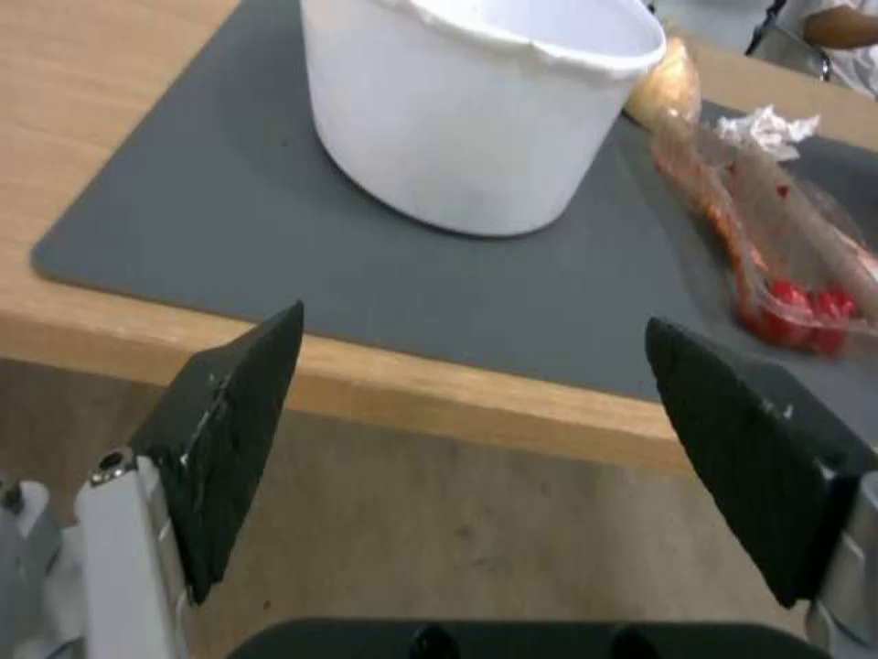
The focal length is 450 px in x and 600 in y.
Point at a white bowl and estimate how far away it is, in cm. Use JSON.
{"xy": [467, 111], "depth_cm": 21.5}
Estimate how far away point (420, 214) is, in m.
0.26
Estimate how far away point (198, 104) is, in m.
0.28
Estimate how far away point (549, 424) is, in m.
0.21
